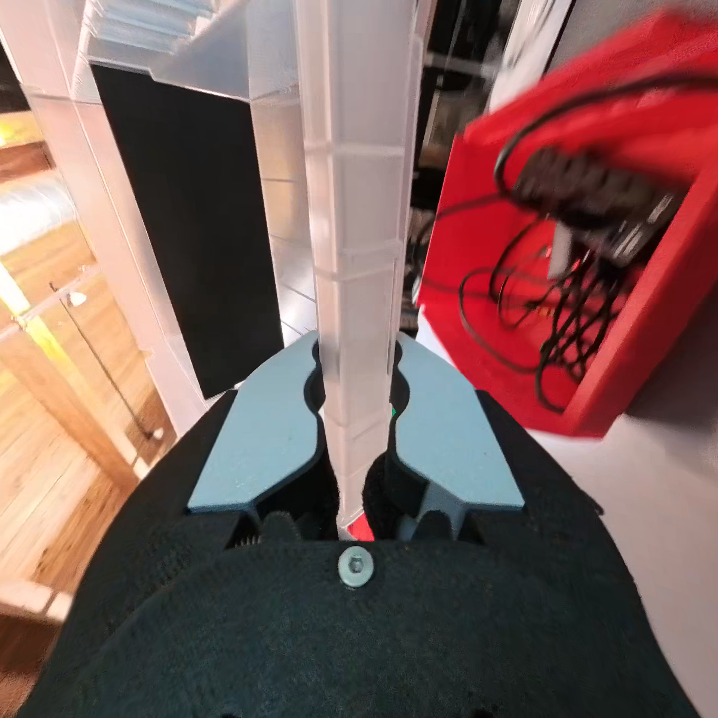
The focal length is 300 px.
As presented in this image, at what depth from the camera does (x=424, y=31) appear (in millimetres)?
72

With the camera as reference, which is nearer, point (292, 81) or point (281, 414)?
point (281, 414)

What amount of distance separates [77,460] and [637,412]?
429.9cm

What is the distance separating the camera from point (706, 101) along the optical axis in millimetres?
163

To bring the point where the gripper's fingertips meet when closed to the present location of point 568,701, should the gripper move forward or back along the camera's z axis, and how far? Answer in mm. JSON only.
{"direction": "back", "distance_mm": 107}

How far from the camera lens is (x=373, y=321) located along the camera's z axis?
105 millimetres

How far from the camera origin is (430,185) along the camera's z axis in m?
1.965

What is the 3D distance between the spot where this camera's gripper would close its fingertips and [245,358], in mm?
131

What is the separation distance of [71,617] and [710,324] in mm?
292

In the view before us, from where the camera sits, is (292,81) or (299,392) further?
(292,81)

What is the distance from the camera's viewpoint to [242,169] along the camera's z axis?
189 millimetres

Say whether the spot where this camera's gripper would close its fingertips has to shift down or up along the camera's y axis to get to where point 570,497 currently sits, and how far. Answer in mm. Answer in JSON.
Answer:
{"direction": "down", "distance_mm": 39}

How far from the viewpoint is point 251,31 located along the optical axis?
0.404 ft

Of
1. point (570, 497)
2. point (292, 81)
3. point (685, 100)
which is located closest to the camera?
point (570, 497)

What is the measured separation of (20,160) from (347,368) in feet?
11.873

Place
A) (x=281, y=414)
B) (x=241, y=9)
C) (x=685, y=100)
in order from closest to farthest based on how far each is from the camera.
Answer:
(x=281, y=414) → (x=241, y=9) → (x=685, y=100)

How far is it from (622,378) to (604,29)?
1.118 feet

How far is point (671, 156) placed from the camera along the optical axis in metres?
0.211

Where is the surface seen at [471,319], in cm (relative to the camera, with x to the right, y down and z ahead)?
(14.8, -5.2, 39.9)

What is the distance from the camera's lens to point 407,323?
304.1 cm

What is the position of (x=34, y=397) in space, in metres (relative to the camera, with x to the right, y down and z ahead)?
(-2.765, 0.330, 2.571)

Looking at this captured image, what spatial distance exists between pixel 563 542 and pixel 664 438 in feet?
0.705

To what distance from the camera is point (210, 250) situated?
19.7cm

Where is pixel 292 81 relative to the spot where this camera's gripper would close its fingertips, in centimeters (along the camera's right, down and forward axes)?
(-3.1, -12.4, 0.1)

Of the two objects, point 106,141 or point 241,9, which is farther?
point 106,141

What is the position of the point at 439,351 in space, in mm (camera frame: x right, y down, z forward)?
(166, -16, 617)

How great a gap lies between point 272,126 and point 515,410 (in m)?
0.248
